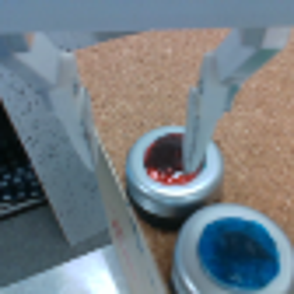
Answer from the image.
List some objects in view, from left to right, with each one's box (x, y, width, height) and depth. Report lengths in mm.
black keyboard: [0, 105, 46, 112]; 1693 mm
silver jar with red top: [126, 126, 98, 94]; 238 mm
silver jar with blue top: [172, 203, 122, 91]; 201 mm

